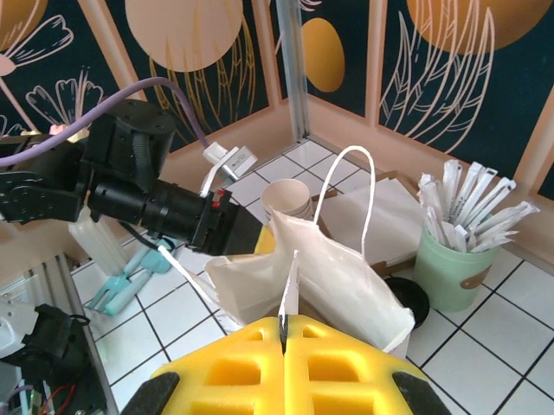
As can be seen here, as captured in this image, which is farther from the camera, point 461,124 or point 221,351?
point 461,124

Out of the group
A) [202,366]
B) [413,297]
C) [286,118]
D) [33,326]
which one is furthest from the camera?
[286,118]

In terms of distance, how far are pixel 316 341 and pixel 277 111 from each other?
0.957 m

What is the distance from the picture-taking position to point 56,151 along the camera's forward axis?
0.309m

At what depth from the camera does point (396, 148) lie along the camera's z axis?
0.791 meters

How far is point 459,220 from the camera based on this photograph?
0.525 m

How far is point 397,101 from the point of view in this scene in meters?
0.724

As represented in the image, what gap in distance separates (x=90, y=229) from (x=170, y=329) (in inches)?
9.37

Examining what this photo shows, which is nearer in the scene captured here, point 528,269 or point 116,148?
point 116,148

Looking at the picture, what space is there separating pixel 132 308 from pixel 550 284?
2.494 ft

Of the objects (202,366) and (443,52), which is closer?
(202,366)

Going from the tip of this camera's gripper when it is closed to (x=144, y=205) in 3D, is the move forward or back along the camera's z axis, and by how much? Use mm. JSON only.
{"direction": "forward", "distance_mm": 239}

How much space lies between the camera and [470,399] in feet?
1.561

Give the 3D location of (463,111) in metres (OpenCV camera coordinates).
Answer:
(0.338, -0.181, 0.614)

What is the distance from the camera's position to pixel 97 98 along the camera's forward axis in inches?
27.02

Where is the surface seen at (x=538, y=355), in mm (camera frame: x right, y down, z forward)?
(390, 215, 504)

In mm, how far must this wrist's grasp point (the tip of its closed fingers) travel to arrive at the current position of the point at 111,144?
272

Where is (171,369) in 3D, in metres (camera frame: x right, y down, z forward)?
(-0.020, 0.030, 0.065)

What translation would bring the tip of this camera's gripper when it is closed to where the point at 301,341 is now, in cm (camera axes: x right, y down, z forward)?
(0.3, -0.6, -1.8)

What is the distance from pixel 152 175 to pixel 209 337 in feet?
1.258

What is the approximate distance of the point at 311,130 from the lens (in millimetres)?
1037

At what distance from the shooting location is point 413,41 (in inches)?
24.61

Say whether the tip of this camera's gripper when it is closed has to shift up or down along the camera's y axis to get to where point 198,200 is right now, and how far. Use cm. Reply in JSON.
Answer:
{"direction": "up", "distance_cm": 4.6}

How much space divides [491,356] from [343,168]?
0.522 m

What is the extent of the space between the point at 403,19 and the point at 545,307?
1.810 ft

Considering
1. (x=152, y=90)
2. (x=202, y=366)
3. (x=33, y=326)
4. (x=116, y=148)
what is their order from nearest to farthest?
(x=202, y=366) < (x=116, y=148) < (x=33, y=326) < (x=152, y=90)

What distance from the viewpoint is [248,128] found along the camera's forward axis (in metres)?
0.947
